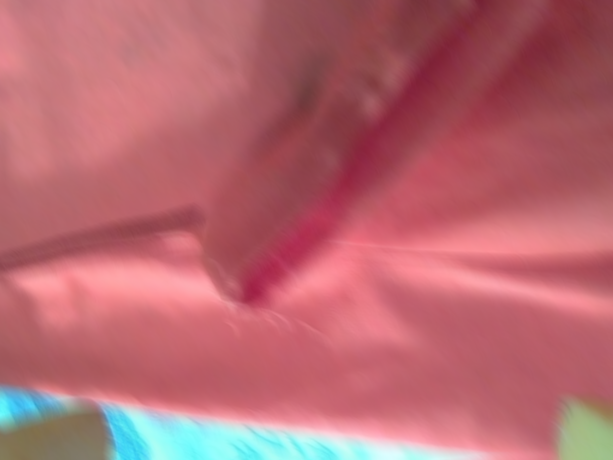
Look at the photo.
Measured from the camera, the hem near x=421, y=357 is 153mm away.
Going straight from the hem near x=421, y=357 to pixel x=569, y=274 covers 55mm.
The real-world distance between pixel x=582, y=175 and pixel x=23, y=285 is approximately 324mm.
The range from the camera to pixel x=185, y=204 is 197mm.
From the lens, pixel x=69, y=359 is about 308mm away.
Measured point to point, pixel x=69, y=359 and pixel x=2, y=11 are 204mm apart.
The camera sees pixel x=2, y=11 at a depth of 237mm.
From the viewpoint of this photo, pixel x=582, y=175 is 112mm away.
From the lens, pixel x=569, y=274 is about 118mm away.
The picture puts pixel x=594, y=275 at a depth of 115mm.
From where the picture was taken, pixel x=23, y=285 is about 310mm away.
